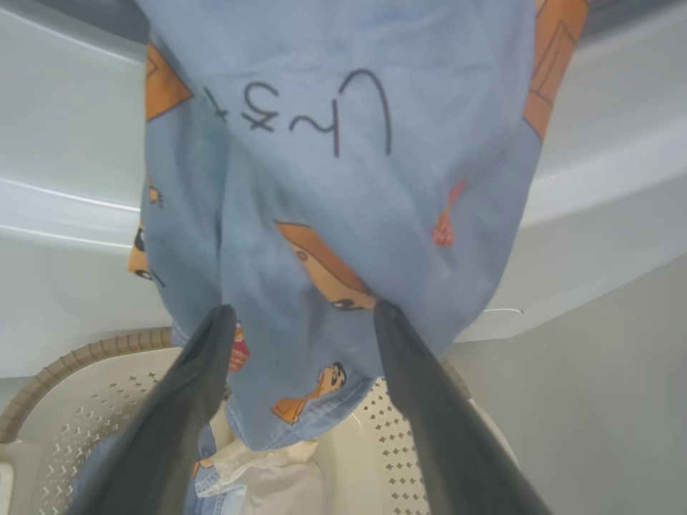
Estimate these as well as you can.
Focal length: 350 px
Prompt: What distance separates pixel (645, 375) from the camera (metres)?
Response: Looks like 0.448 metres.

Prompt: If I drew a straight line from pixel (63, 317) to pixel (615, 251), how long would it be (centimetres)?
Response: Around 30.6 centimetres.

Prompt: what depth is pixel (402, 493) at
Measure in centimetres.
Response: Close to 31.8 centimetres.

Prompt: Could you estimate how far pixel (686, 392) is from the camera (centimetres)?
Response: Roughly 45.0 centimetres from the viewpoint.

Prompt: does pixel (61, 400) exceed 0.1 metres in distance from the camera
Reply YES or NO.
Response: YES

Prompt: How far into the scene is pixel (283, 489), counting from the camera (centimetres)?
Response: Estimated at 26.0 centimetres.

